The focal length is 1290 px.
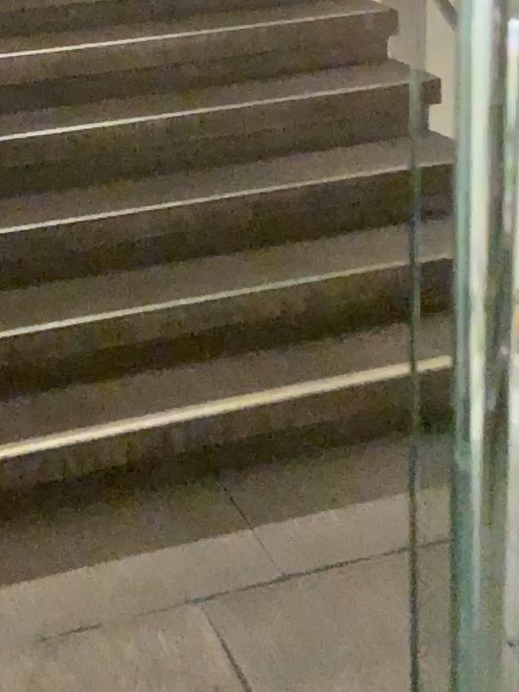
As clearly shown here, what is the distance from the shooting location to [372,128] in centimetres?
370

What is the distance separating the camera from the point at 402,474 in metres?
2.95

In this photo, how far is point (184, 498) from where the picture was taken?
2893 mm

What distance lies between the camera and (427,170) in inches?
141

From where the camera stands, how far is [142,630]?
2491 mm

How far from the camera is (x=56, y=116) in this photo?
141 inches

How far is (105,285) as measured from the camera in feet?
10.6

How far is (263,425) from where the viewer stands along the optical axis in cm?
305

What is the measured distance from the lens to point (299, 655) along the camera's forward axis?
2404 mm

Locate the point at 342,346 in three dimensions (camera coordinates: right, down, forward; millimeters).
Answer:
(206, 0, 3230)
